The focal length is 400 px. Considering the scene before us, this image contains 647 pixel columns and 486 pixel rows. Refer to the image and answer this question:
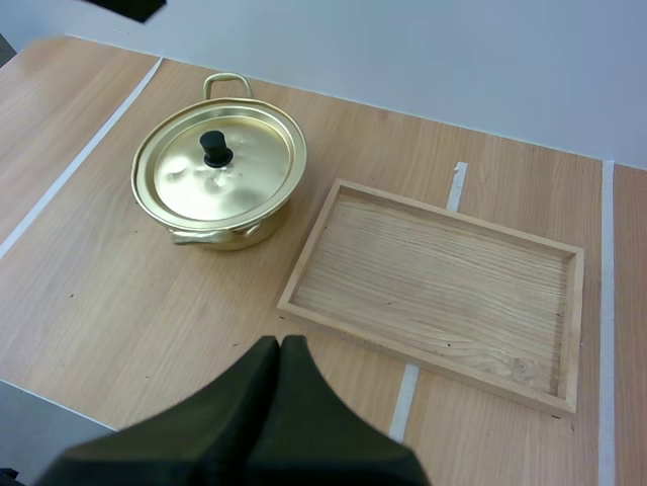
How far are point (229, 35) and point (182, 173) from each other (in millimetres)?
240

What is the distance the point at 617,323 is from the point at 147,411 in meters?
0.437

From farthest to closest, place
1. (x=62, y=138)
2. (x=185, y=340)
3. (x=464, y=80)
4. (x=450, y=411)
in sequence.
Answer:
(x=62, y=138) > (x=464, y=80) > (x=185, y=340) > (x=450, y=411)

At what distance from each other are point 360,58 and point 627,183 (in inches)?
13.42

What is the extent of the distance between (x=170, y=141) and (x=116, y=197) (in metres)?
0.111

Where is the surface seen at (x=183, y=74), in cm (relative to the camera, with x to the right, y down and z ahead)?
(-20.3, -24.4, 55.6)

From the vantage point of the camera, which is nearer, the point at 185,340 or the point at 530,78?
the point at 185,340

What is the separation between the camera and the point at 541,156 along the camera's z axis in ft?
1.539

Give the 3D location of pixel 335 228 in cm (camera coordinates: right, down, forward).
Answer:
(0.9, -1.9, 41.7)

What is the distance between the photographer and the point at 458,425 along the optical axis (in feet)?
1.079

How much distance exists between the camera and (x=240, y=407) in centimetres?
7.2

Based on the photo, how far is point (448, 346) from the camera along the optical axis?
35.4 cm

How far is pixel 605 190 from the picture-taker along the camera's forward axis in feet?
1.454

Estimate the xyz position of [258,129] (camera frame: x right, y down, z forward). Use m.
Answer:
(-0.070, -0.120, 0.403)

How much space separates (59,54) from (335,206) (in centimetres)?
50.1

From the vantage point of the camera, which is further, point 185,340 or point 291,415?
point 185,340

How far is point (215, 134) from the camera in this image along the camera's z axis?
0.360 metres

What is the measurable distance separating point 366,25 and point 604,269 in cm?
35.8

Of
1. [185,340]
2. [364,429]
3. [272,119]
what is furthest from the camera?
[272,119]

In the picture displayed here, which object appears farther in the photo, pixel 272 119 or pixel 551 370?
pixel 272 119

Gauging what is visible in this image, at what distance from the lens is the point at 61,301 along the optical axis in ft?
1.280

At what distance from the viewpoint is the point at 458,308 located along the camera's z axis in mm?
372

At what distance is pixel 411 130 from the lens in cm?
49.5
